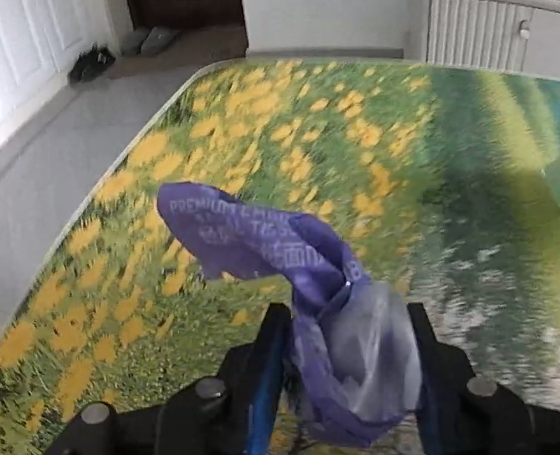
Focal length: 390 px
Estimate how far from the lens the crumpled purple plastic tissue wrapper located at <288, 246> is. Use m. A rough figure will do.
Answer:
about 0.11 meters
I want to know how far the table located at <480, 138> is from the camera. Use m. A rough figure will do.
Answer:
about 0.24 meters
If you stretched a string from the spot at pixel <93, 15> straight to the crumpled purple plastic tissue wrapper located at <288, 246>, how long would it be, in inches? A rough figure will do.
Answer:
about 95 inches
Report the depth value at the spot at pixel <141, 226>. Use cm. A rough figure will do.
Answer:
about 23 centimeters
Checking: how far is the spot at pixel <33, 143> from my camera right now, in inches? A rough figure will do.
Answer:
about 59 inches
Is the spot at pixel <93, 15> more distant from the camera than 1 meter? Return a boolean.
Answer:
true
